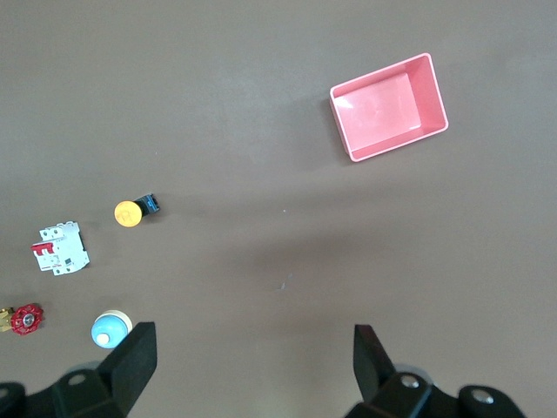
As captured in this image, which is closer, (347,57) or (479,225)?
(347,57)

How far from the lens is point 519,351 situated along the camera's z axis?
0.617 metres

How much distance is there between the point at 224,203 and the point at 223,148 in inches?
3.56

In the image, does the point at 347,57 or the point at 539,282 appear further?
the point at 539,282

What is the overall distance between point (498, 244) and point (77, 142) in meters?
0.728

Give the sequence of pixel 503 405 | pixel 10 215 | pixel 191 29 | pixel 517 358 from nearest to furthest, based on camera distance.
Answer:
pixel 503 405
pixel 191 29
pixel 10 215
pixel 517 358

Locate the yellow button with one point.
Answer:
(129, 213)

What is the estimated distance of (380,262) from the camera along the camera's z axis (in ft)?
1.919

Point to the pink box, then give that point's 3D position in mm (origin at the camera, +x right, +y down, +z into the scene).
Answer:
(399, 142), at (180, -104, 512)

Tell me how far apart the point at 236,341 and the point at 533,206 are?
22.35 inches

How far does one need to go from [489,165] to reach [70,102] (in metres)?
0.689

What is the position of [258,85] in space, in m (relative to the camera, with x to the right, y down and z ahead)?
(-0.034, -0.196, 0.529)

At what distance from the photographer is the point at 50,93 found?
0.531 metres

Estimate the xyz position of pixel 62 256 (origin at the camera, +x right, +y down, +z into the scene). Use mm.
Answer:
(-340, 72, 520)

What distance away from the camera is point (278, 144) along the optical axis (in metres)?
0.547

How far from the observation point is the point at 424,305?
600 millimetres

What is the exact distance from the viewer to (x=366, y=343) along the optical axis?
12.8cm

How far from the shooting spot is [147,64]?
52.3cm

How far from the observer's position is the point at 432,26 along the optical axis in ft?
1.682
